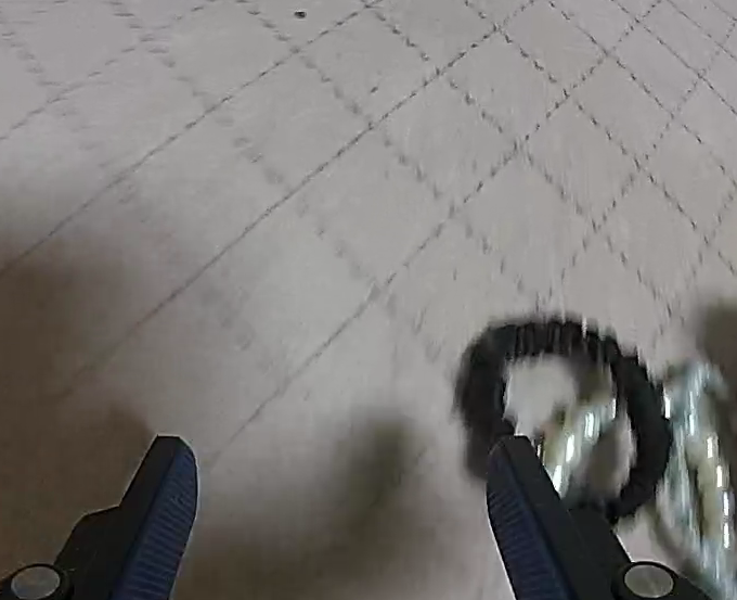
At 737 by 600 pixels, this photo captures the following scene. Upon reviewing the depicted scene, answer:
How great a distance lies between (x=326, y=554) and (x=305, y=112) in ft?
0.39

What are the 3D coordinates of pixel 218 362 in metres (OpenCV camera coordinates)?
(-0.035, 0.015, 0.151)

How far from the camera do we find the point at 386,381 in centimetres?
15.8

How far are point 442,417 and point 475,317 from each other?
28mm

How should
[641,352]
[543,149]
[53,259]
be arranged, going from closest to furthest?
[53,259] < [641,352] < [543,149]

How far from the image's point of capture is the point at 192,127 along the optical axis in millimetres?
175

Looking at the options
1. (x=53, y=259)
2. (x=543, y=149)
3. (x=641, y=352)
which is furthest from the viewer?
(x=543, y=149)

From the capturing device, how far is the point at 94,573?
78 mm

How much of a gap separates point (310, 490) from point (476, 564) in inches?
1.68

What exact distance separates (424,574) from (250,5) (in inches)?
6.88

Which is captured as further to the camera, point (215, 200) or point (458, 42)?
point (458, 42)

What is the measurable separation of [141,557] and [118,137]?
0.398ft

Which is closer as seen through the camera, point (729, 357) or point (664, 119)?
point (729, 357)

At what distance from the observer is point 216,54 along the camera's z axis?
0.19m

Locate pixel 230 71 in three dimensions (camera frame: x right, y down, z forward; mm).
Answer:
(-40, -67, 185)

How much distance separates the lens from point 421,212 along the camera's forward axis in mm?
179

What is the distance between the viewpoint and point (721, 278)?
0.641ft

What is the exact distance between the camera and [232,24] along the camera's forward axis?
7.61 inches

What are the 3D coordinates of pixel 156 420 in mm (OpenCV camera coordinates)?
(-47, 27, 143)

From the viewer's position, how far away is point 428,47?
0.21 m

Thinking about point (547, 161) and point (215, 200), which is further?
point (547, 161)

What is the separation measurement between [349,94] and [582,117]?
0.08 m

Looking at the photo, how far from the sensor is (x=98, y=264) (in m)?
0.15
